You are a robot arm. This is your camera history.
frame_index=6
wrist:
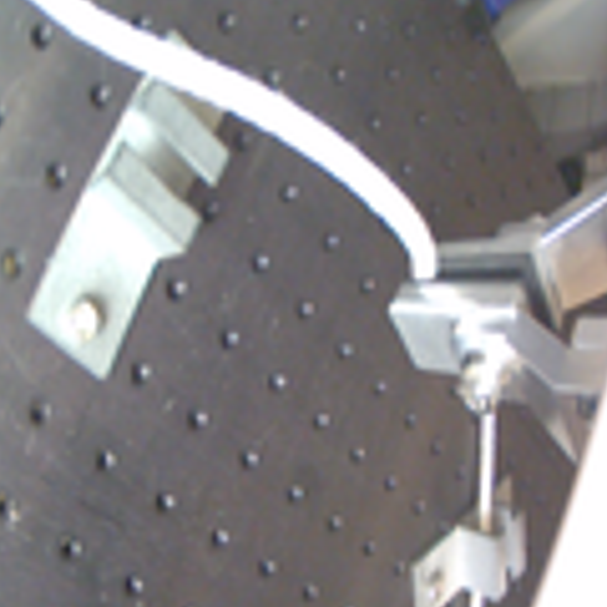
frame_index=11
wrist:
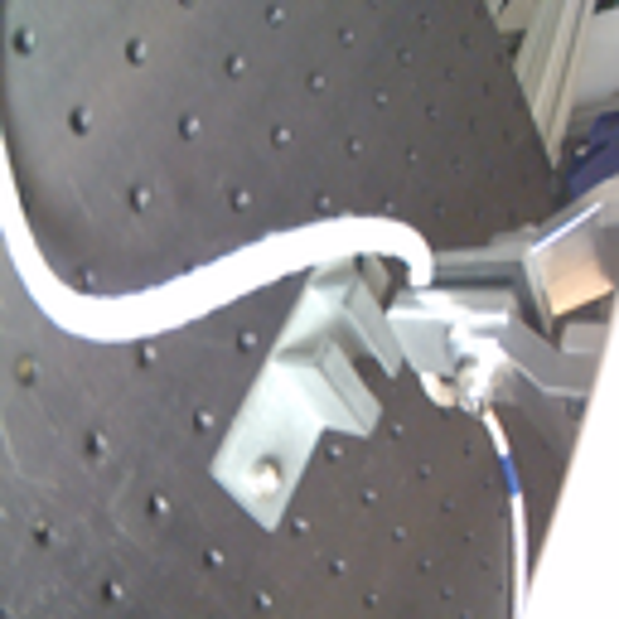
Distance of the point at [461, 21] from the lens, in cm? 24.7 centimetres.
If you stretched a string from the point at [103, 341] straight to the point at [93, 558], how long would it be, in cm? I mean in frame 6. 5.4 centimetres.
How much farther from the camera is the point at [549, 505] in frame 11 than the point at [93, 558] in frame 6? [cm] 14.2 centimetres.
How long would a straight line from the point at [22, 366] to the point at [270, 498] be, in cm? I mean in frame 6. 10.1 centimetres.
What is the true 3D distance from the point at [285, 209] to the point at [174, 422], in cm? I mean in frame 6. 7.5 centimetres.
